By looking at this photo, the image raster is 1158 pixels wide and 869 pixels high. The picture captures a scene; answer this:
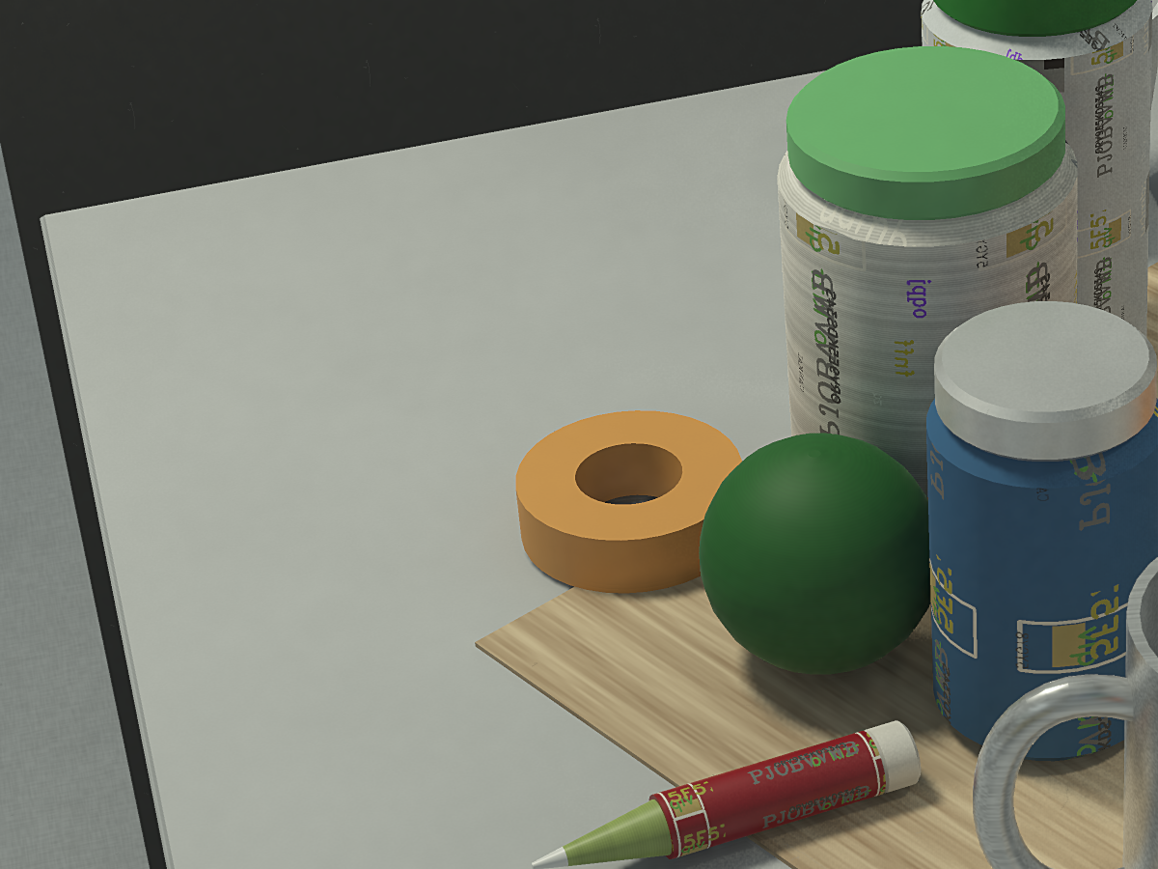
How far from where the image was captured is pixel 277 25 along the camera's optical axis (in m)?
1.314

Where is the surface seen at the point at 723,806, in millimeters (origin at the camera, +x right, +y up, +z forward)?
(37, -96, 839)

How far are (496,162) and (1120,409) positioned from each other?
41.0 centimetres

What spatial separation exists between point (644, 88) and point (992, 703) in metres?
0.564

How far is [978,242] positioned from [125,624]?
27.7cm

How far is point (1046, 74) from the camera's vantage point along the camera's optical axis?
93.6 centimetres

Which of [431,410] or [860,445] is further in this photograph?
[431,410]

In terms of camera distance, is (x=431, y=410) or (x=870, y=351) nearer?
(x=870, y=351)

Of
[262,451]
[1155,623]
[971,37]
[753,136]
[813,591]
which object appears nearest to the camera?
[1155,623]

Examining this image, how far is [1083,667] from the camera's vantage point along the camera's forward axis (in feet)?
2.761

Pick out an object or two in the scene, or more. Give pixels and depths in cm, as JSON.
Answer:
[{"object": "ball", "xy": [817, 553], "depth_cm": 86.2}]

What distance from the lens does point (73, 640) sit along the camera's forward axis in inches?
83.62

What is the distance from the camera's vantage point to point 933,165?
867mm

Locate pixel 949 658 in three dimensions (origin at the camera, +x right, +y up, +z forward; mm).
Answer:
(98, -59, 860)

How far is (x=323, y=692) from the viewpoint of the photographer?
0.919m

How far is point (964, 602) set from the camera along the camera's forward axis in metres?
0.842

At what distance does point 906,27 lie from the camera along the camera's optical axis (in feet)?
4.534

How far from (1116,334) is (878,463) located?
8.2 cm
